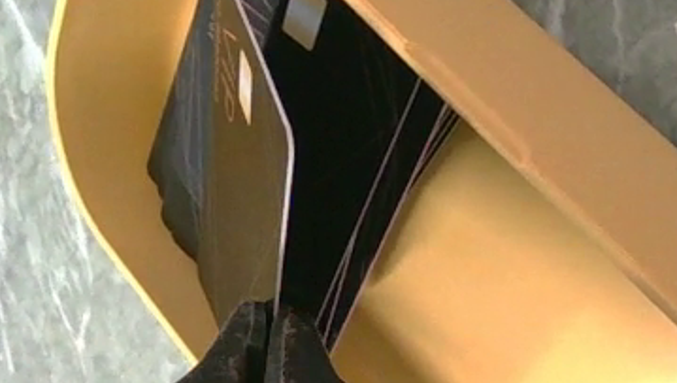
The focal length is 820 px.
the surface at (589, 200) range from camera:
11.5 cm
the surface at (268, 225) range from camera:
15.6 cm
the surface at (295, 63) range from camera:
15.5 cm
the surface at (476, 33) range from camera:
13.6 cm
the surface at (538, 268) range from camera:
16.6 cm
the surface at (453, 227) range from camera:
17.8 cm
